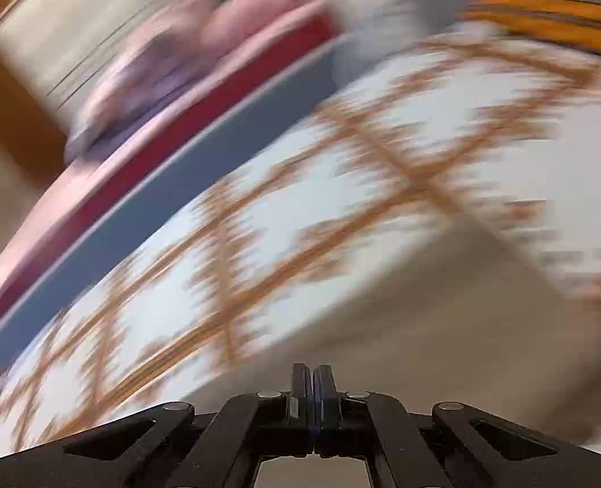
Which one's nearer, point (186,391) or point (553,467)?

Point (553,467)

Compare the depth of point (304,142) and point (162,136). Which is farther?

Point (162,136)

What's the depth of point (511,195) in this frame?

0.25 m

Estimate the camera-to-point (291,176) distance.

0.47 m

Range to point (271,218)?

0.42 m

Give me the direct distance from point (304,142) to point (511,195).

0.31 m

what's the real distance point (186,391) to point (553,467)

0.30 m

